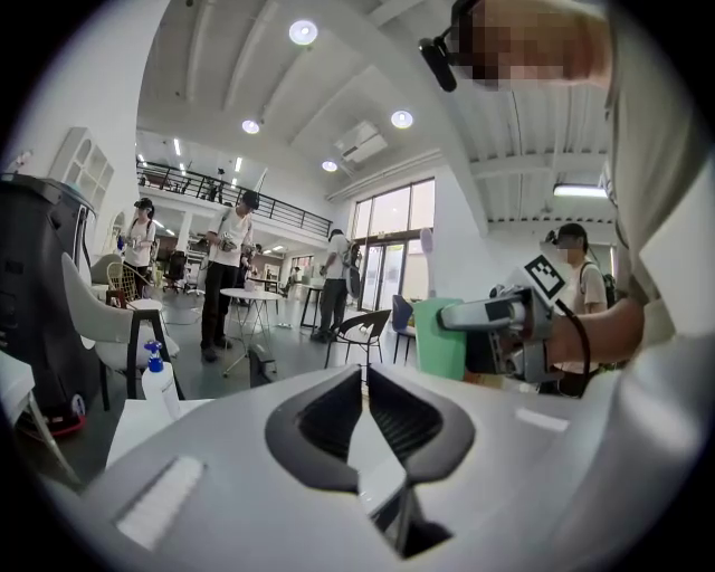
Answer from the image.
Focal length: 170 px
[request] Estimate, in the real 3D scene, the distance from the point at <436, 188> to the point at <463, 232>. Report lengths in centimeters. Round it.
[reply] 147 cm
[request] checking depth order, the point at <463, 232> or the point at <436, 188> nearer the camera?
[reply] The point at <463, 232>
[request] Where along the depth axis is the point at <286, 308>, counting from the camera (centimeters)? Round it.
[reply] 394 cm
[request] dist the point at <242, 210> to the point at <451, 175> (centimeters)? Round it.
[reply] 452 cm
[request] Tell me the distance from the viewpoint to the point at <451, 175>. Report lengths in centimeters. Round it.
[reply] 350 cm
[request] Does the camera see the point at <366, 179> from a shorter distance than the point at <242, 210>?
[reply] No
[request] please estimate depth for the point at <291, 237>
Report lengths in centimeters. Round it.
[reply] 541 cm
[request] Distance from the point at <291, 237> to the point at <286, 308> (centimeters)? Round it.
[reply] 270 cm
